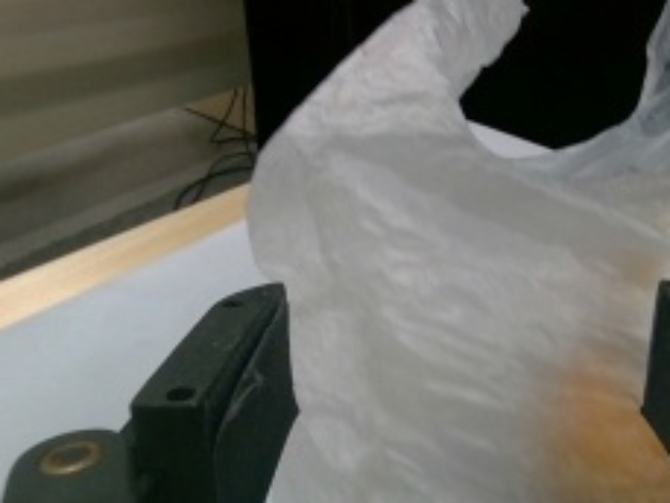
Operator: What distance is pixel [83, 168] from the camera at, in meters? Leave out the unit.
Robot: 2.069
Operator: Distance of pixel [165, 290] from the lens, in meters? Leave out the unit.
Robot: 0.392
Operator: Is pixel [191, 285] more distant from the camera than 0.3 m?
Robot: Yes
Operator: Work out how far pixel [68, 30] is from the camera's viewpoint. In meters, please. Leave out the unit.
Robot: 1.536
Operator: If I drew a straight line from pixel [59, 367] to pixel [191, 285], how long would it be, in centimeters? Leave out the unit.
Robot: 8.9
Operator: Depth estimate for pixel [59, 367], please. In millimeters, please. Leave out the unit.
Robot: 336
